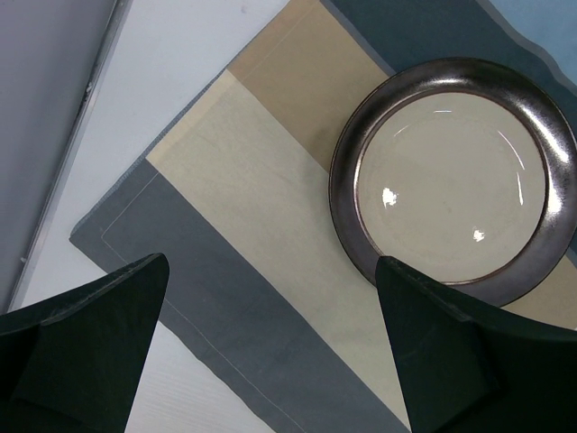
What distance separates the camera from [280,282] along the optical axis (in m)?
0.33

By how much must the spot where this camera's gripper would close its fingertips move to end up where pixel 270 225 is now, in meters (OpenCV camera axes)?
(-0.007, -0.015, 0.175)

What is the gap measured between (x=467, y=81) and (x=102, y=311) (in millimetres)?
329

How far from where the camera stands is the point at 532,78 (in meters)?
0.32

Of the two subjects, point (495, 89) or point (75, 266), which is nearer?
point (495, 89)

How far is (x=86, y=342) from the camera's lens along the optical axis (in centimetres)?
9.0

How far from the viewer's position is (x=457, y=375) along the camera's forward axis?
8.0 centimetres

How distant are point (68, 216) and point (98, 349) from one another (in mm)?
279

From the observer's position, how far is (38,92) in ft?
1.02

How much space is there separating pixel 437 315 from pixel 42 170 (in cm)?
38.2

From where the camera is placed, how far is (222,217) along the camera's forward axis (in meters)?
0.32

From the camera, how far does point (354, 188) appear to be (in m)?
0.31

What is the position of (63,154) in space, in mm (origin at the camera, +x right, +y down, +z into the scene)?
(-218, -67, 343)

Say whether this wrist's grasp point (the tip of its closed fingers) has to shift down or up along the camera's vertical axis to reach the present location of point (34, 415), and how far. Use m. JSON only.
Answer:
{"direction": "down", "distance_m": 0.024}

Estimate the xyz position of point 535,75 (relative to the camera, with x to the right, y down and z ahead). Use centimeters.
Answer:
(23.2, -13.7, 32.3)

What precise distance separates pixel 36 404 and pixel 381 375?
311 mm

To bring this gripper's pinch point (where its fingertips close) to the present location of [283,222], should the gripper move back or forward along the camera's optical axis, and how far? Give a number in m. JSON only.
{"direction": "forward", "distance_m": 0.175}

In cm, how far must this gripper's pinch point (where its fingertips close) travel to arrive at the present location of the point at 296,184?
18.2

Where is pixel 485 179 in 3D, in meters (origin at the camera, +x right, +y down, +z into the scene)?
(0.183, -0.039, 0.317)

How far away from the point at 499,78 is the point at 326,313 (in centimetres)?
25.6

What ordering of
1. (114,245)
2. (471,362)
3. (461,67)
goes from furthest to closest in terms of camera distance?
(114,245) > (461,67) > (471,362)

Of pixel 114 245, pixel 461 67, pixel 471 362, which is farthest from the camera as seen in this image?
pixel 114 245

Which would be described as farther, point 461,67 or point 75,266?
point 75,266

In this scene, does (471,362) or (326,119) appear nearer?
(471,362)

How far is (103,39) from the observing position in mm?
335

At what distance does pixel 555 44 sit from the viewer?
12.73 inches

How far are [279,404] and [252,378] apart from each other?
36mm
